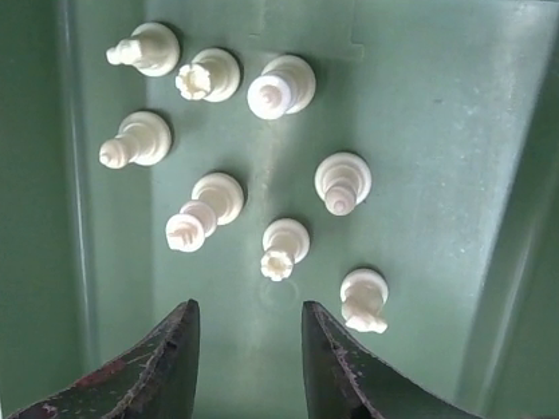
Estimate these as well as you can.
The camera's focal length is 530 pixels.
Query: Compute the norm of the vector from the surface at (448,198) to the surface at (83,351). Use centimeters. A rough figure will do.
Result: approx 17 cm
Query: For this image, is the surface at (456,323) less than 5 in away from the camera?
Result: Nope.
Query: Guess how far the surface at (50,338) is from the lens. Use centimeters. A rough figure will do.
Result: It's 20 cm away.
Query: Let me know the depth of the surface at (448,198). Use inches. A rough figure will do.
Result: 7 in.
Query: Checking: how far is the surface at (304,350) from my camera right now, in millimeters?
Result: About 131 mm.
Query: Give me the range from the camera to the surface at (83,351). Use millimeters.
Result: About 233 mm.
